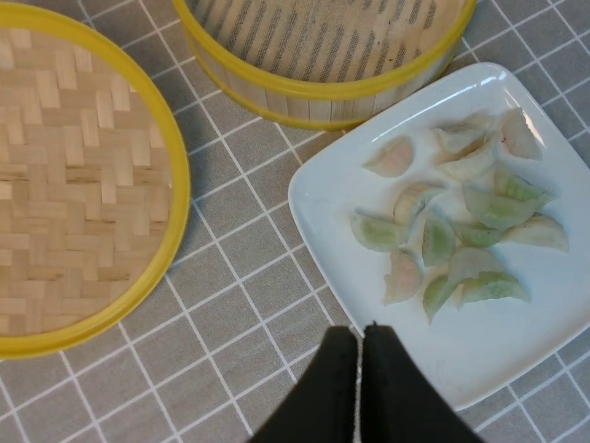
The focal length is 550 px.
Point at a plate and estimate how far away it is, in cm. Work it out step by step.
Position in the image: (484, 343)
Opposite edges: (375, 117), (552, 353)
Apparent size = √((552 − 375)² + (353 − 117)²) = 295 px
Physical size ≈ 24.1 cm
Distance = focal length × physical size ÷ apparent size = 550 × 24.1 ÷ 295 = 44.9 cm
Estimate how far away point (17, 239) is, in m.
0.436
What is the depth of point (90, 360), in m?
0.431
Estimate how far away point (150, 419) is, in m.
0.423
